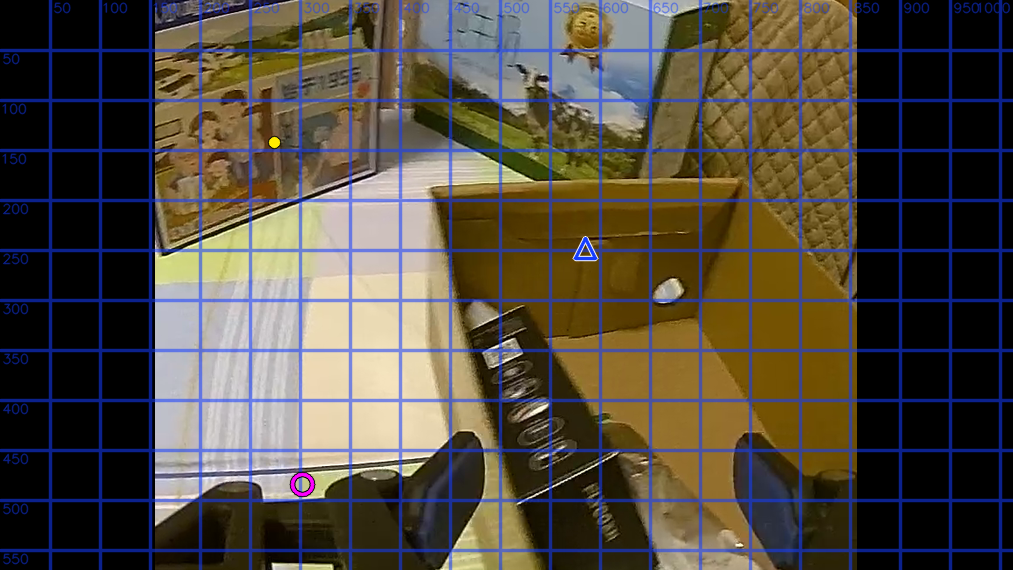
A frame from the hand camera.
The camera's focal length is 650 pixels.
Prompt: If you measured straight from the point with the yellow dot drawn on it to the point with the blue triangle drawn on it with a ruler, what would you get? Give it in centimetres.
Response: 28.0 cm

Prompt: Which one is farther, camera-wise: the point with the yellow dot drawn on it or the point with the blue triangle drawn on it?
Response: the point with the yellow dot drawn on it

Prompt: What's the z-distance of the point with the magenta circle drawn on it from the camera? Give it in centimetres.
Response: 36.0 cm

